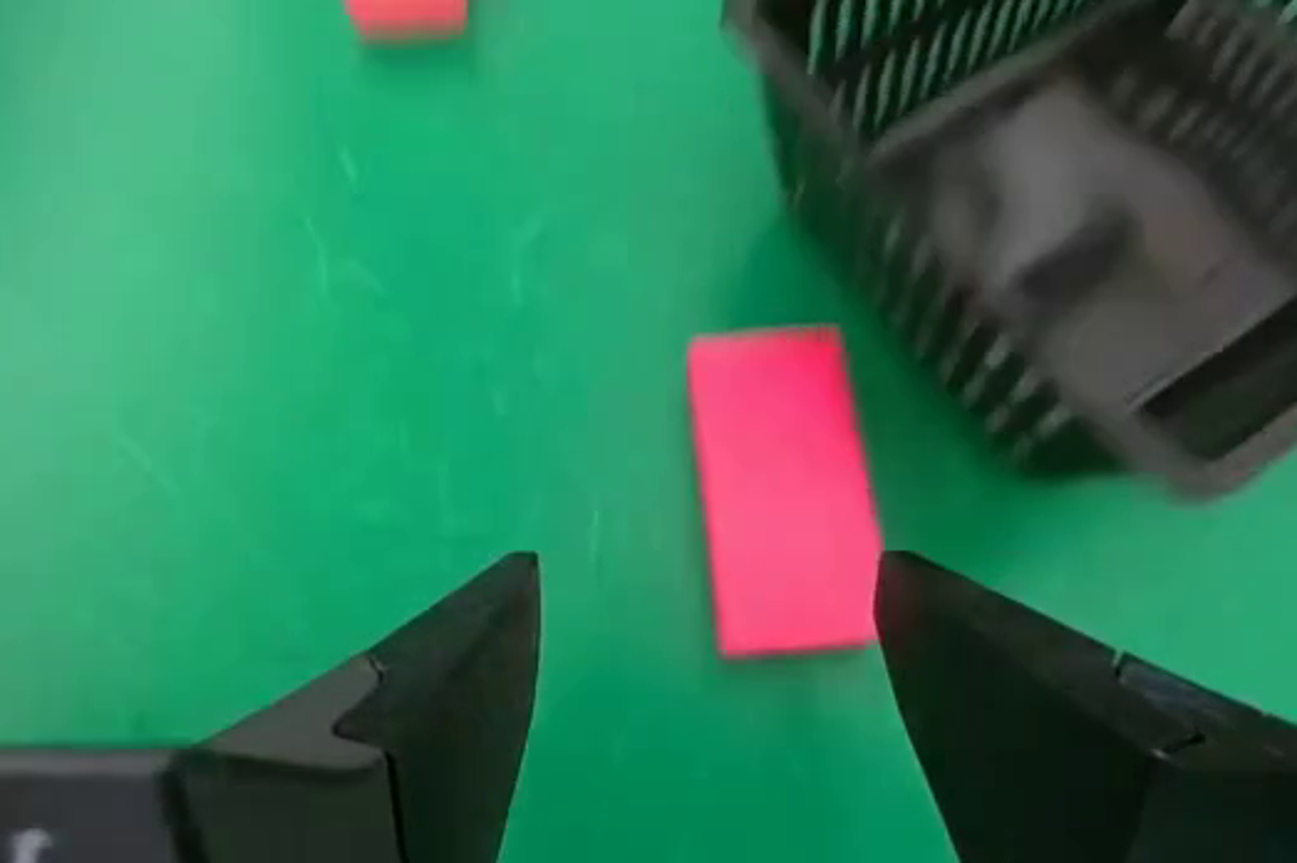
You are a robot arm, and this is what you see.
Query: Please estimate the real-world length of the red bar block @ (784, 479), taking its longest visible dimension. Reply in plain English.
Result: The maximum extent of the red bar block @ (784, 479) is roughly 62 millimeters.
Query: Before I do anything, I need to know how wide the red bar block @ (784, 479) is. Reply in plain English.
Result: The span of the red bar block @ (784, 479) from edge to edge is 31 millimeters.
